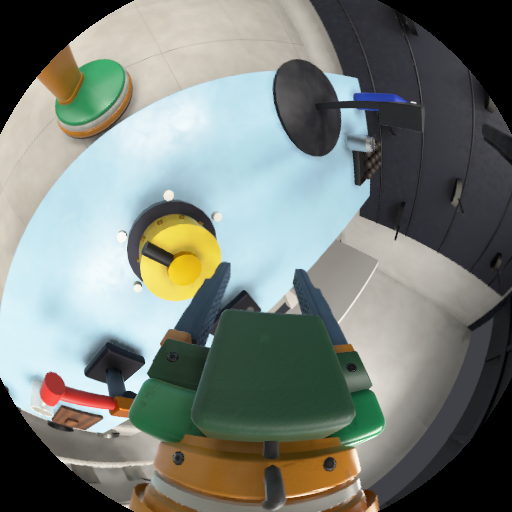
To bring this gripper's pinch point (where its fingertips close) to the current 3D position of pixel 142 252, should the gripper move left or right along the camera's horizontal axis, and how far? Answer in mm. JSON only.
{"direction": "left", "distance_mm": 107}

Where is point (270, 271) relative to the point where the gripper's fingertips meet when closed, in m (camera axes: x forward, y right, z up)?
(0.259, 0.030, -0.022)

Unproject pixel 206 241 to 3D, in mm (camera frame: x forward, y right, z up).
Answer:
(170, -51, 15)

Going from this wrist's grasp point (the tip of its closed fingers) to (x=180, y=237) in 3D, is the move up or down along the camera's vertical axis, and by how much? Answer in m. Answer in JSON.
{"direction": "up", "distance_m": 0.035}

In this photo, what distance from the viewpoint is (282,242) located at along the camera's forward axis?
0.406 meters

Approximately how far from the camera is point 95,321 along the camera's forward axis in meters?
0.191

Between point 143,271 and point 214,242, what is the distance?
0.080 metres

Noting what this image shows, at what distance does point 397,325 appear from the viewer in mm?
1617

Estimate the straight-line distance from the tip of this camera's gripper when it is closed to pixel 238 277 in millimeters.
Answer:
205

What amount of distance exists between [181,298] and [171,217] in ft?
0.299

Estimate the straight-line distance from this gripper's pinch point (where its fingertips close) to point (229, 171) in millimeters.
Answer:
180

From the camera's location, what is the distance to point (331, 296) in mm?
787

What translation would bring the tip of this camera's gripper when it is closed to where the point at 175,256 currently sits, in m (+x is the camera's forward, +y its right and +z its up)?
(-0.019, -0.082, 0.017)

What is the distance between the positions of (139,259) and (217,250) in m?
0.086

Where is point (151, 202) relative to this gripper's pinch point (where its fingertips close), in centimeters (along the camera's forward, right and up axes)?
(3.0, -15.1, 9.1)

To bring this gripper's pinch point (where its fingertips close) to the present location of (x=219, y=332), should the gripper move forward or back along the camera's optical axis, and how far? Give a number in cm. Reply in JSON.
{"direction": "back", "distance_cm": 12.8}

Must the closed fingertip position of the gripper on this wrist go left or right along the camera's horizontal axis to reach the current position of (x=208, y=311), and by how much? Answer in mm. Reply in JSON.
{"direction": "left", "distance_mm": 34}

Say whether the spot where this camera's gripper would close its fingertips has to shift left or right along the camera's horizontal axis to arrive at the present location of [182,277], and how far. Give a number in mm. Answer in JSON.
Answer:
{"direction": "left", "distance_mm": 80}

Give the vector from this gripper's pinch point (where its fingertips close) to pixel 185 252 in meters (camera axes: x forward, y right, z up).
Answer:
(-0.012, -0.075, 0.020)

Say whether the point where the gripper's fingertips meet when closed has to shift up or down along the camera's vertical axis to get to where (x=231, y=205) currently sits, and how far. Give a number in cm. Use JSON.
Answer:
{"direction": "up", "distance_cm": 10.3}
